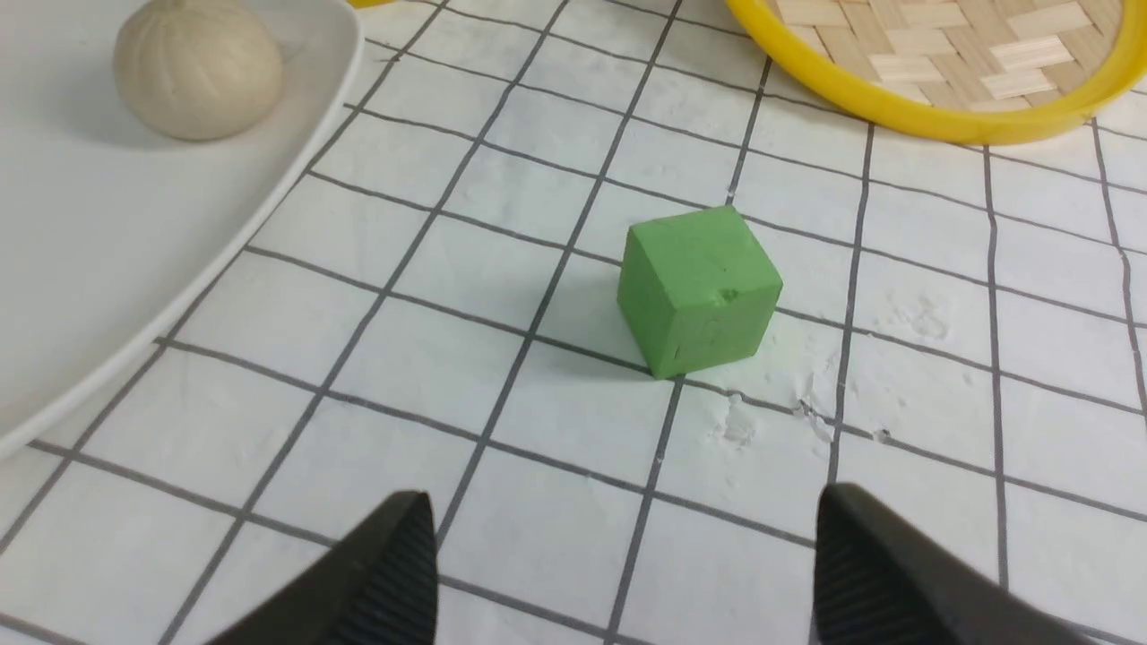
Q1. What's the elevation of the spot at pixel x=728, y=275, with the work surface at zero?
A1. ~3.5 cm

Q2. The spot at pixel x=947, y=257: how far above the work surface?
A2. ~0.0 cm

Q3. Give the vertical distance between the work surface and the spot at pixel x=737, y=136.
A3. ~0.0 cm

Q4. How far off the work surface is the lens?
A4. ~19.6 cm

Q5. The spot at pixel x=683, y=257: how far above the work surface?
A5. ~3.5 cm

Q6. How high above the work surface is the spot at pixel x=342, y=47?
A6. ~2.2 cm

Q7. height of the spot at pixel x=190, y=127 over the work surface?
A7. ~1.7 cm

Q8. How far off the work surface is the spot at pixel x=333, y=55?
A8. ~1.9 cm

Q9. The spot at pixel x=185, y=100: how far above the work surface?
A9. ~2.6 cm

